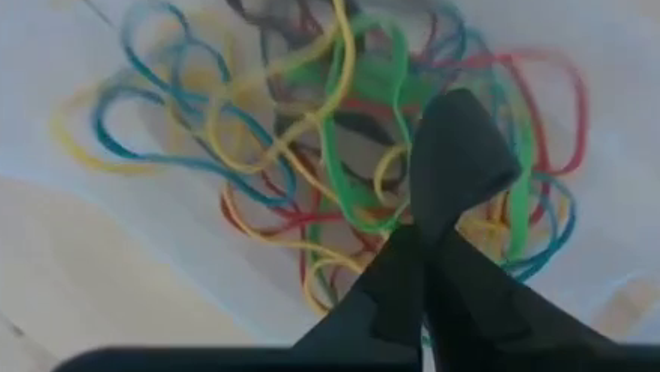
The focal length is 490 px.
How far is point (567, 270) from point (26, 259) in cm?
23.8

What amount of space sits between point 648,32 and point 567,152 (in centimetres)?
5.8

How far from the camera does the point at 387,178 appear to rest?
0.595 ft

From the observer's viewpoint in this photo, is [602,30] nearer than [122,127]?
Yes

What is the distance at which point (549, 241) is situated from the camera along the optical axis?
19.8cm

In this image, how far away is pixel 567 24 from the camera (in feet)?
0.62

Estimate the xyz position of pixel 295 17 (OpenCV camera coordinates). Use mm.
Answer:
(-14, -69, 200)

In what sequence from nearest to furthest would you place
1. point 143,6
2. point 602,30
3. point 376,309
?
point 376,309 < point 602,30 < point 143,6

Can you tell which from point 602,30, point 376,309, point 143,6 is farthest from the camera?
point 143,6

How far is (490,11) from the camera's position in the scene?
19.3cm

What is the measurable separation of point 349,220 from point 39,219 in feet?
0.47

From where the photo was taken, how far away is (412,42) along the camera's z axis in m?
0.20

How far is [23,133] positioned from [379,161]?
157 millimetres

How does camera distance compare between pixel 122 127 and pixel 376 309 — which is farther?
pixel 122 127

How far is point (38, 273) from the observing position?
0.751 ft

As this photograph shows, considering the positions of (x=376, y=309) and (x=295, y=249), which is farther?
(x=295, y=249)

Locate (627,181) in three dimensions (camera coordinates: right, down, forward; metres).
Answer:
(0.123, -0.002, 0.194)

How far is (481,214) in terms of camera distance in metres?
0.19

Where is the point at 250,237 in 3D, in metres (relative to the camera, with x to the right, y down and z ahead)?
(-0.034, 0.022, 0.215)

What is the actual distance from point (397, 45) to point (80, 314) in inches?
7.21

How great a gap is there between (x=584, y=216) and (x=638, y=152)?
0.03 metres

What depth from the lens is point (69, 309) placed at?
0.752 feet

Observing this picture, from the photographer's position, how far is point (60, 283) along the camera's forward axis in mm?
228
